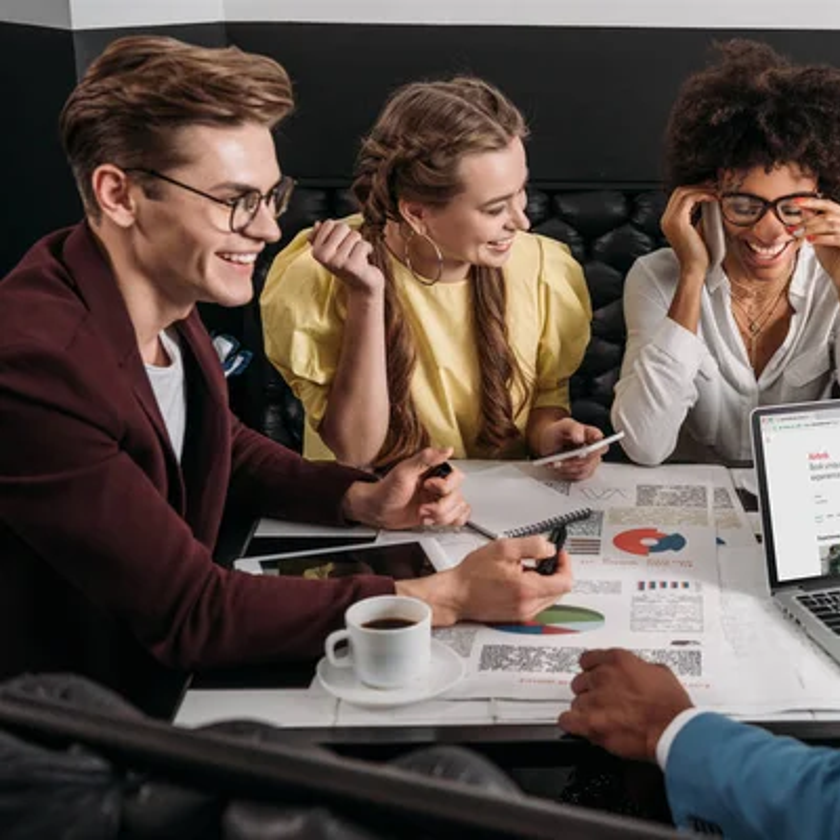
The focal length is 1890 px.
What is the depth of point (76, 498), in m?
1.956
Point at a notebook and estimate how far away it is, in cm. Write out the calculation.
Position in the image: (515, 502)
Opposite edges: (460, 488), (589, 515)
Apparent size = sqrt((589 - 460)^2 + (515 - 488)^2) = 132 px
True size: about 16.7 cm
Depth = focal length * true size / apparent size = 1890 * 16.7 / 132 = 239.1 cm
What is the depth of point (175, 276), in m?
2.158
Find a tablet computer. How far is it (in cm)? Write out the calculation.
Position in the image: (347, 563)
Opposite edges: (236, 565), (431, 561)
Apparent size = sqrt((431 - 236)^2 + (565 - 561)^2) = 195 px
True size: about 22.8 cm
Depth = focal length * true size / apparent size = 1890 * 22.8 / 195 = 221.0 cm
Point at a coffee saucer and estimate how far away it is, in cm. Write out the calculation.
Position in the image: (402, 696)
Opposite edges: (324, 689), (463, 673)
Apparent size = sqrt((463 - 324)^2 + (689 - 673)^2) = 140 px
True size: about 14.2 cm
Depth = focal length * true size / apparent size = 1890 * 14.2 / 140 = 191.7 cm
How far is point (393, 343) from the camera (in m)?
2.727
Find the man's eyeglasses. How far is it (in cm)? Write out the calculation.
Position in the image: (240, 202)
Opposite edges: (124, 171), (286, 206)
Apparent size = sqrt((286 - 124)^2 + (206 - 171)^2) = 166 px
True size: about 19.1 cm
Depth = focal length * true size / apparent size = 1890 * 19.1 / 166 = 217.5 cm
